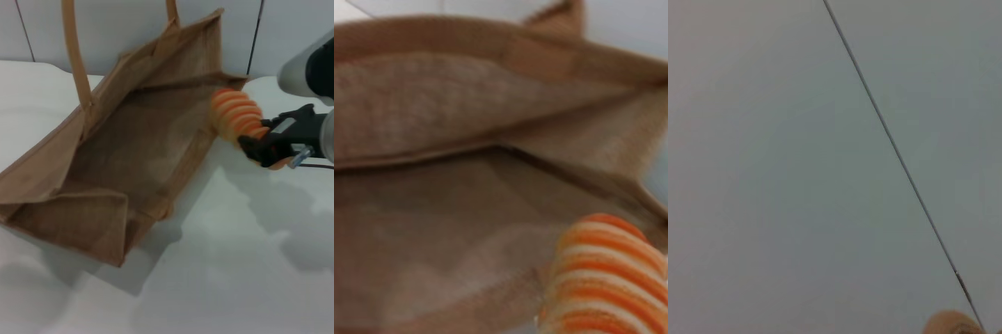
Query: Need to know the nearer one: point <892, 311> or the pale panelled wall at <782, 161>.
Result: pale panelled wall at <782, 161>
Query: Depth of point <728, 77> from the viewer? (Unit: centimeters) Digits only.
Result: 31.6
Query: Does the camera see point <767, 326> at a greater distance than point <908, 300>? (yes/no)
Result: No.
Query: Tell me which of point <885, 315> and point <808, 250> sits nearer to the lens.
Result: point <808, 250>
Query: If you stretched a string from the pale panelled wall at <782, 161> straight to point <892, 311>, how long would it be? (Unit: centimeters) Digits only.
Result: 18.4
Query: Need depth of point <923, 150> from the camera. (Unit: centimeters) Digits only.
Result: 44.7
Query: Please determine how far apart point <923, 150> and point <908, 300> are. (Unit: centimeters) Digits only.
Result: 14.6
